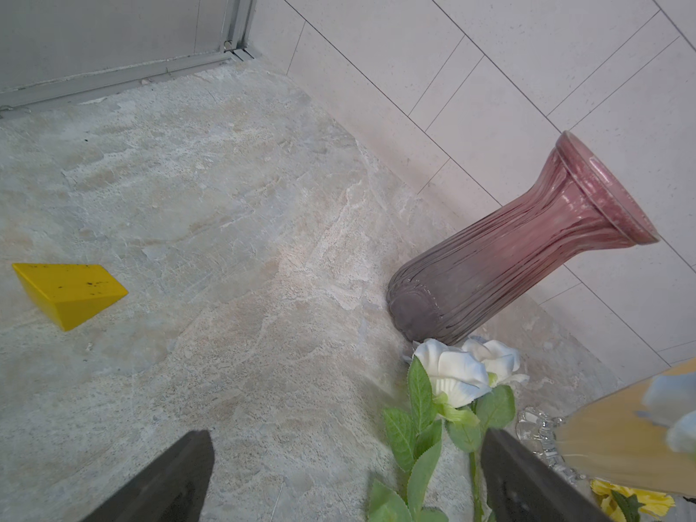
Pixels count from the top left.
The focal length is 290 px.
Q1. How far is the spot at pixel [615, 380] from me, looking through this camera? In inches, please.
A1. 22 inches

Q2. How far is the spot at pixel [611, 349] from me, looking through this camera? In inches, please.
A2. 23 inches

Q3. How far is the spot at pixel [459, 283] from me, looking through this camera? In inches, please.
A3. 11 inches

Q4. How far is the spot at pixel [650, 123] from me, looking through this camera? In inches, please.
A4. 15 inches

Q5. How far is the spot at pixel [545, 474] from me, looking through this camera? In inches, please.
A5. 3 inches

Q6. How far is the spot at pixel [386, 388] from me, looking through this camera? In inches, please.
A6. 11 inches

